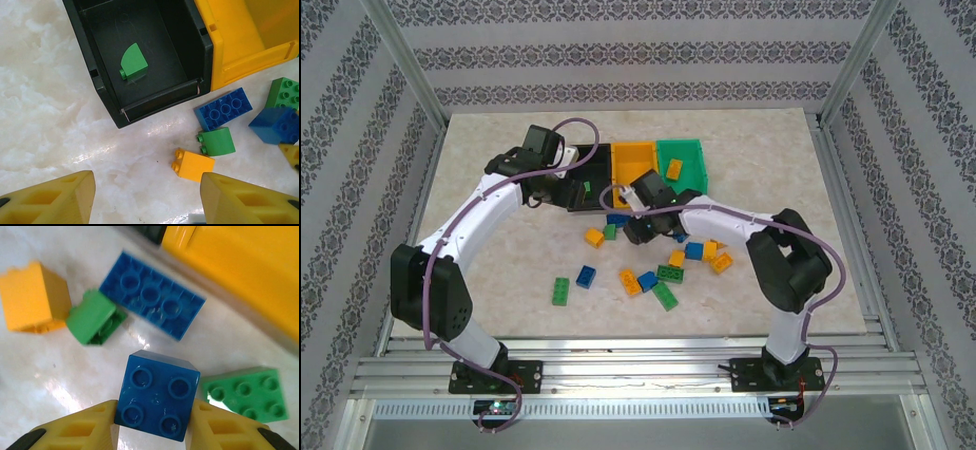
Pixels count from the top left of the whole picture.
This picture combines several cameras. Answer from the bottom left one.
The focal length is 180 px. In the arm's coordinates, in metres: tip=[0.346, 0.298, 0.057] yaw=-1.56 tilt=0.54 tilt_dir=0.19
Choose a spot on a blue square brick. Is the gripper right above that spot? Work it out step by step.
Blue square brick: at (156, 400)
Where the gripper would land: (150, 409)
Gap right in the picture ≈ 0.003 m
Gap up in the picture ≈ 0.008 m
Picture right, in the arm's axes = (cos(yaw), sin(yaw)) = (cos(-1.56), sin(-1.56)) = (0.011, -1.000)
Picture up, in the arm's axes = (-sin(yaw), cos(yaw)) = (1.000, 0.011)
Move = gap right × picture right + gap up × picture up = 0.003 × (0.011, -1.000) + 0.008 × (1.000, 0.011) = (0.008, -0.003) m
New position = tip + move = (0.346, 0.298) + (0.008, -0.003) = (0.354, 0.295) m
Length of the move = √(0.008² + (-0.003)²) = 0.009 m
Lined up (within 0.02 m)? 0.009 < 0.02, so yes
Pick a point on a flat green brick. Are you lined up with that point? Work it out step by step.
Flat green brick: at (245, 394)
Where the gripper would land: (150, 409)
Gap right in the picture ≈ 0.056 m
Gap up in the picture ≈ 0.002 m
Picture right, in the arm's axes = (cos(yaw), sin(yaw)) = (cos(-1.56), sin(-1.56)) = (0.011, -1.000)
Picture up, in the arm's axes = (-sin(yaw), cos(yaw)) = (1.000, 0.011)
Move = gap right × picture right + gap up × picture up = 0.056 × (0.011, -1.000) + 0.002 × (1.000, 0.011) = (0.003, -0.056) m
New position = tip + move = (0.346, 0.298) + (0.003, -0.056) = (0.349, 0.242) m
Length of the move = √(0.003² + (-0.056)²) = 0.056 m
Lined up (within 0.02 m)? 0.056 ≥ 0.02, so no
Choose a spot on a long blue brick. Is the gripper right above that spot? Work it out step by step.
Long blue brick: at (152, 296)
Where the gripper would land: (150, 409)
Gap right in the picture ≈ -0.001 m
Gap up in the picture ≈ 0.066 m
Picture right, in the arm's axes = (cos(yaw), sin(yaw)) = (cos(-1.56), sin(-1.56)) = (0.011, -1.000)
Picture up, in the arm's axes = (-sin(yaw), cos(yaw)) = (1.000, 0.011)
Move = gap right × picture right + gap up × picture up = -0.001 × (0.011, -1.000) + 0.066 × (1.000, 0.011) = (0.066, 0.002) m
New position = tip + move = (0.346, 0.298) + (0.066, 0.002) = (0.412, 0.300) m
Length of the move = √(0.066² + 0.002²) = 0.066 m
Lined up (within 0.02 m)? 0.066 ≥ 0.02, so no
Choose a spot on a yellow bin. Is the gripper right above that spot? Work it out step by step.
Yellow bin: at (243, 267)
Where the gripper would land: (150, 409)
Gap right in the picture ≈ 0.050 m
Gap up in the picture ≈ 0.073 m
Picture right, in the arm's axes = (cos(yaw), sin(yaw)) = (cos(-1.56), sin(-1.56)) = (0.011, -1.000)
Picture up, in the arm's axes = (-sin(yaw), cos(yaw)) = (1.000, 0.011)
Move = gap right × picture right + gap up × picture up = 0.050 × (0.011, -1.000) + 0.073 × (1.000, 0.011) = (0.074, -0.049) m
New position = tip + move = (0.346, 0.298) + (0.074, -0.049) = (0.420, 0.249) m
Length of the move = √(0.074² + (-0.049)²) = 0.089 m
Lined up (within 0.02 m)? 0.089 ≥ 0.02, so no
